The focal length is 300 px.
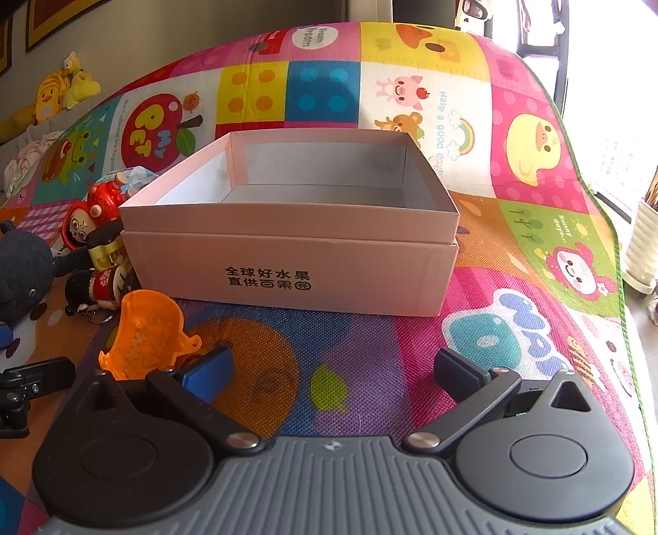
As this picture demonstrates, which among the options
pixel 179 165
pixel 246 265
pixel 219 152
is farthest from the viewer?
pixel 219 152

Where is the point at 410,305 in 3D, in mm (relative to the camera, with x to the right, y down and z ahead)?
(44, 16, 170)

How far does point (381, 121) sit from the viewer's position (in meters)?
0.375

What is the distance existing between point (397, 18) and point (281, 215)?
0.882m

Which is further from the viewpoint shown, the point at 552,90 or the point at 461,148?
the point at 552,90

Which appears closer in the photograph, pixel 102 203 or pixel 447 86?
pixel 102 203

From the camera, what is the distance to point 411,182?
0.861 feet

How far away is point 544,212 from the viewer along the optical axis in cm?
36.7

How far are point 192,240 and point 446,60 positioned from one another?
1.422 ft

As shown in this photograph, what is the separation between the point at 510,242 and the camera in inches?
12.82

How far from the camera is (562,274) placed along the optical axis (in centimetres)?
30.0

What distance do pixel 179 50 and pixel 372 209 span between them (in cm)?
135.2

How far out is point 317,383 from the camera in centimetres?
14.1

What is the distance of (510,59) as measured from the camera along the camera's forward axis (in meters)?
0.349

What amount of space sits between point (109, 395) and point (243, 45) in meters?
0.502

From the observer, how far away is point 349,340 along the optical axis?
0.163 metres

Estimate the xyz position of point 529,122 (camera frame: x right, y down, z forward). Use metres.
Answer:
(0.310, -0.245, 0.366)

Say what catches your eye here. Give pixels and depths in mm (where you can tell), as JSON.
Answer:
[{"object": "white ribbed pot", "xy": [641, 243]}, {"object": "open pink cardboard box", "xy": [288, 263], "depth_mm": 160}]
